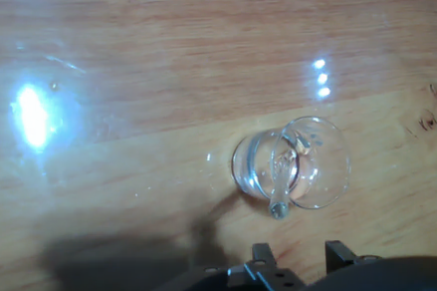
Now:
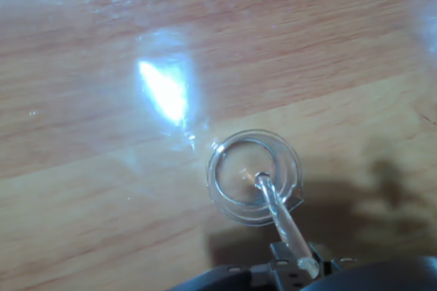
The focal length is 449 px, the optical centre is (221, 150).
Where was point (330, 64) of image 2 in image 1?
[339, 75]
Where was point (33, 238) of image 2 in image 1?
[39, 227]
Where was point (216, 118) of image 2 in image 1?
[240, 113]
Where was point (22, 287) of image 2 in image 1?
[19, 284]
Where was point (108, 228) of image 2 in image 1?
[125, 218]
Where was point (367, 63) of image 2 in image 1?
[367, 78]
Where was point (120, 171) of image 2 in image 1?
[143, 158]
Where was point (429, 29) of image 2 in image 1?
[413, 56]
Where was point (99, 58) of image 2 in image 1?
[130, 38]
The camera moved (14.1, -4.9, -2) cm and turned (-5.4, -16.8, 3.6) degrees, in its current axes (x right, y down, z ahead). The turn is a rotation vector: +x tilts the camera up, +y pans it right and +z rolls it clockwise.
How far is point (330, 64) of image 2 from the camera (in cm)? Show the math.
In image 1: (339, 75)
Lens distortion: small
Without the rotation = (339, 75) rotated by (5.4, 16.8, -3.6) degrees = (494, 4)
Parallax in x = 494 − 330 = 164 px
Pixels from centre = 494 − 221 = 273 px
Depth = (focal length × move right − pixels from centre × move ahead) ÷ parallax = (449 × 14.1 − 273 × (-2)) ÷ 164 = (6330.9 − (-546)) ÷ 164 = 6876.9 ÷ 164 = 41.9 cm
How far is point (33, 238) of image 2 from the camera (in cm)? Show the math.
In image 1: (39, 227)
Lens distortion: small
Without the rotation = (39, 227) rotated by (5.4, 16.8, -3.6) degrees = (184, 186)
Parallax in x = 184 − 33 = 151 px
Pixels from centre = 184 − 221 = -37 px
Depth = (focal length × move right − pixels from centre × move ahead) ÷ parallax = (449 × 14.1 − (-37) × (-2)) ÷ 151 = (6330.9 − 74) ÷ 151 = 6256.9 ÷ 151 = 41.4 cm
